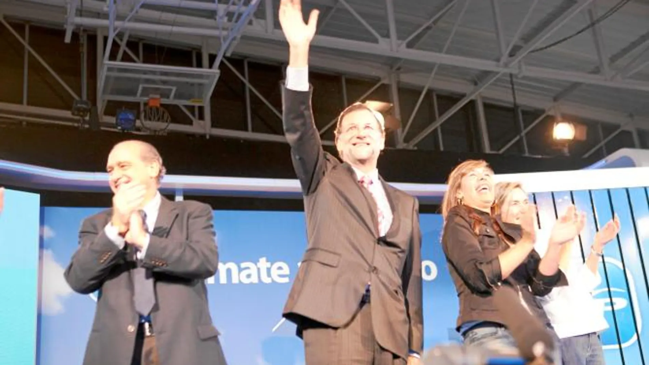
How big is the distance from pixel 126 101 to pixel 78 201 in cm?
439

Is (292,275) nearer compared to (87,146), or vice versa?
(292,275)

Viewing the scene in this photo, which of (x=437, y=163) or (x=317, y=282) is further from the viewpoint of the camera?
(x=437, y=163)

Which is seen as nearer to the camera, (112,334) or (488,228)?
(112,334)

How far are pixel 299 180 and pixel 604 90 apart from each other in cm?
995

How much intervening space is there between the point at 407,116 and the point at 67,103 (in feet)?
15.5

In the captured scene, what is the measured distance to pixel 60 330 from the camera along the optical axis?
2559 millimetres

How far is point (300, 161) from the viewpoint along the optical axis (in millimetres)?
2238

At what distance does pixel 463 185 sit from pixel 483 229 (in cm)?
22

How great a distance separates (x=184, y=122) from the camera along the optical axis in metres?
10.0

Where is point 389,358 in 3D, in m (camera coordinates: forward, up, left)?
(2.08, -0.46, -0.17)

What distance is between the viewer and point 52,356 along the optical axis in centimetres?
252

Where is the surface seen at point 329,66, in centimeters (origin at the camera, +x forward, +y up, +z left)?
(1112, 163, -7)

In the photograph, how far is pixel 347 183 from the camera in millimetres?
2268

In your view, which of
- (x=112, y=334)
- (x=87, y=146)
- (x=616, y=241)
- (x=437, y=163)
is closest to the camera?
(x=112, y=334)

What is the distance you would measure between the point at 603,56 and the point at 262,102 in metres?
4.39

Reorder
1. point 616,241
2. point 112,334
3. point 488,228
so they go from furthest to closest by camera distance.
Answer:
point 616,241, point 488,228, point 112,334

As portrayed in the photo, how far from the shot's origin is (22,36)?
9367 mm

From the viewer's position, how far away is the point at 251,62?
35.4 ft

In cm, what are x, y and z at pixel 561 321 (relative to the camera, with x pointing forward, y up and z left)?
(283, -50, -85)

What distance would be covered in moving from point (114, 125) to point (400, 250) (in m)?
7.75

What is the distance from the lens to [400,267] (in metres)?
2.24

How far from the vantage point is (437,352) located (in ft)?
3.06
